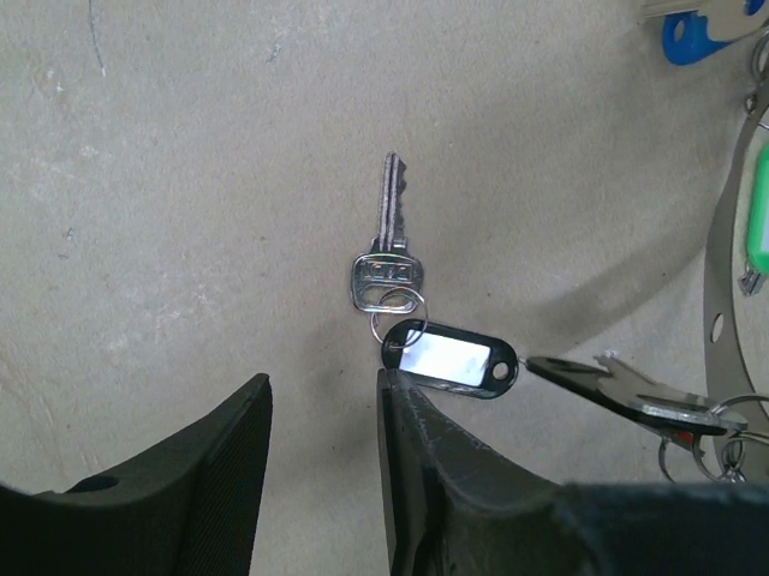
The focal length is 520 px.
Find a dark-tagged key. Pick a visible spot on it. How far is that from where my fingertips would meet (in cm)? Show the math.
Where the fingertips would meet: at (330, 377), depth ≈ 14.8 cm
Dark-tagged key: at (462, 363), depth ≈ 17.6 cm
Forward = object depth − fingertip depth = 17.6 − 14.8 = 2.8 cm
Right of the fingertips ≈ 4.3 cm
Down from the fingertips ≈ 0.0 cm
Total distance = √(forward² + right² + down²) = √(2.8² + 4.3² + 0.0²) = 5.1 cm
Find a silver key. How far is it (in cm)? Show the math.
Position in the image: (387, 269)
Edges: (384, 313), (397, 155)
Span in pixels = √((397 − 384)² + (313 − 155)²) = 159 px
Actual span ≈ 5.3 cm
Depth = focal length × actual span ÷ span in pixels = 520 × 5.3 ÷ 159 = 17.3 cm
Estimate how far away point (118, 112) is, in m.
0.167
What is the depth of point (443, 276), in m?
0.176
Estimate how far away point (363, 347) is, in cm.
17.8
